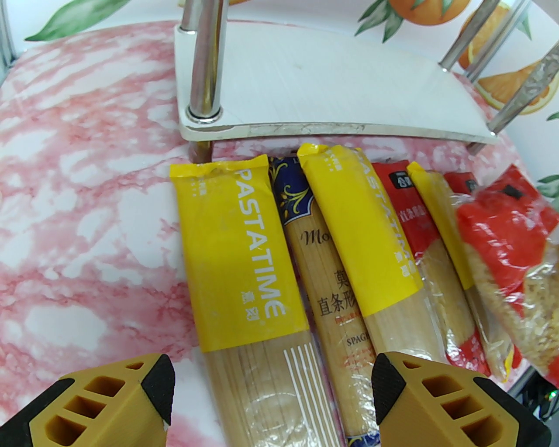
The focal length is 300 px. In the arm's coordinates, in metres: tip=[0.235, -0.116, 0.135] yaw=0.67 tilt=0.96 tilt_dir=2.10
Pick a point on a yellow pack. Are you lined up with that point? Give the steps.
Yellow pack: pixel (235, 253)
Going straight down, the gripper lands at: (226, 362)
Offset right in the picture ~ 0.005 m
Offset up in the picture ~ 0.082 m
Picture right, in the arm's axes = (cos(yaw), sin(yaw)) = (cos(0.67), sin(0.67)) = (0.784, 0.621)
Picture up, in the arm's axes = (-sin(yaw), cos(yaw)) = (-0.621, 0.784)
Move = offset right * picture right + offset up * picture up = 0.005 * (0.784, 0.621) + 0.082 * (-0.621, 0.784) = (-0.047, 0.067) m
Goal = tip + move = (0.235, -0.116) + (-0.047, 0.067) = (0.188, -0.049) m
Distance to move = sqrt((-0.047)**2 + 0.067**2) = 0.082 m
Lined up (within 0.02 m)? 0.082 >= 0.02, so no
